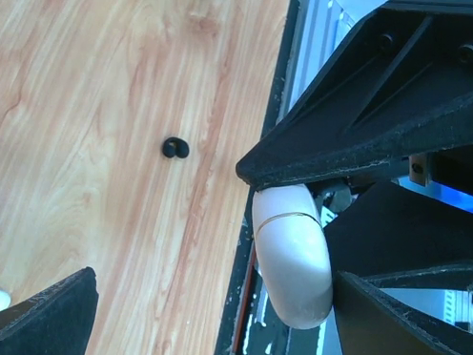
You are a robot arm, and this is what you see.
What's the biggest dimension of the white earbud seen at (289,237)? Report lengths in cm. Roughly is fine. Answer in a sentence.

I'd put the white earbud seen at (289,237) at 5 centimetres.

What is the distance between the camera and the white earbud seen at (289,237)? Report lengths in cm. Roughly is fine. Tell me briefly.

13 centimetres, roughly.

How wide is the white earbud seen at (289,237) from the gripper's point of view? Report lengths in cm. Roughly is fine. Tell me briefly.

About 2 centimetres, judging by the image.

